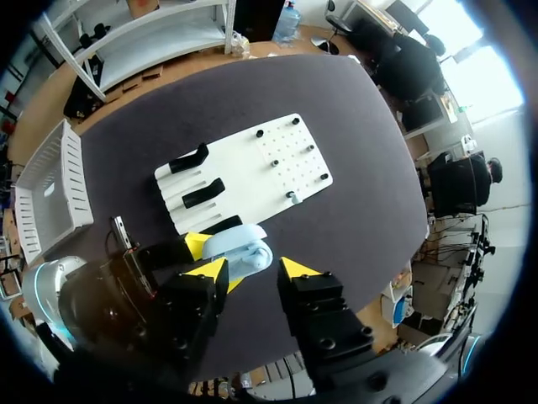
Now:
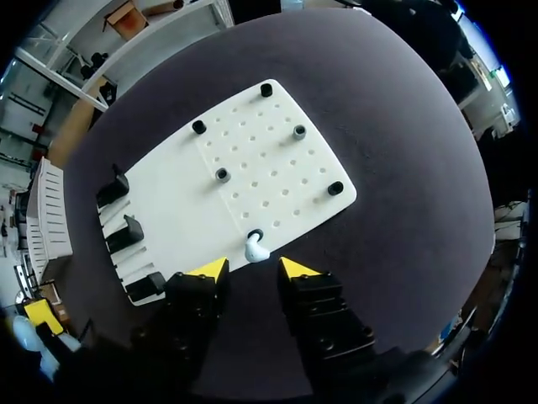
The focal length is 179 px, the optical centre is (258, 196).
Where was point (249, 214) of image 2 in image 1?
[285, 184]
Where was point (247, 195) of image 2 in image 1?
[285, 174]
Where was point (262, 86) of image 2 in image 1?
[294, 119]
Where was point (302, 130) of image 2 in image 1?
[312, 147]
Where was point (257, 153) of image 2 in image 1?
[290, 154]
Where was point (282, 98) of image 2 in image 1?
[302, 127]
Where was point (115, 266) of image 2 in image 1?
[174, 222]
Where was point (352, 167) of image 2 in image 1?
[332, 167]
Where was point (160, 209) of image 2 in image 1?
[230, 177]
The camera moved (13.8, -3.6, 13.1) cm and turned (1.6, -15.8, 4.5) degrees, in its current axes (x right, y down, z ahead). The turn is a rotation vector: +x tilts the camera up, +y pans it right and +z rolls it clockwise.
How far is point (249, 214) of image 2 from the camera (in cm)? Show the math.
Same point in image 1: (285, 184)
Lens distortion: small
Corrected for the turn = (285, 184) rotated by (-1.6, 15.8, -4.5) degrees = (338, 184)
Parallax in x = 338 - 249 = 89 px
Pixels from centre = 338 - 258 = 80 px
Depth = (focal length · move right - pixels from centre · move ahead) / parallax = (179 · 13.8 - 80 · 13.1) / 89 = (2470.2 - 1048) / 89 = 1422.2 / 89 = 16.0 cm
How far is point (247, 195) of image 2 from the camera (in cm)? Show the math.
Same point in image 1: (285, 174)
Lens distortion: small
Corrected for the turn = (285, 174) rotated by (-1.6, 15.8, -4.5) degrees = (337, 173)
Parallax in x = 337 - 247 = 90 px
Pixels from centre = 337 - 258 = 79 px
Depth = (focal length · move right - pixels from centre · move ahead) / parallax = (179 · 13.8 - 79 · 13.1) / 90 = (2470.2 - 1034.9) / 90 = 1435.3 / 90 = 15.9 cm
